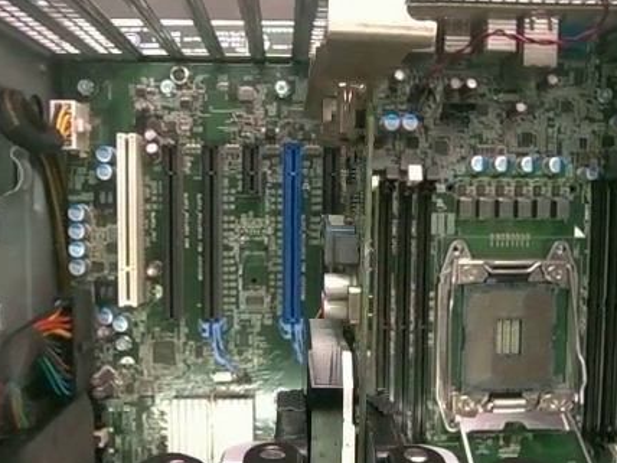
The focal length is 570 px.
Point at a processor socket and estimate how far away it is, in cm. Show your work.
Location: (509, 342)
Edge pixels: (510, 260), (510, 420)
Span in pixels = 420 - 260 = 160 px
Physical span ≈ 8.4 cm
Depth = focal length · physical span / span in pixels = 570 · 8.4 / 160 = 29.9 cm
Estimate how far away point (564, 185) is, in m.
0.30
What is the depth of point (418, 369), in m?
0.30
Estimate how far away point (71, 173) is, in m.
0.29
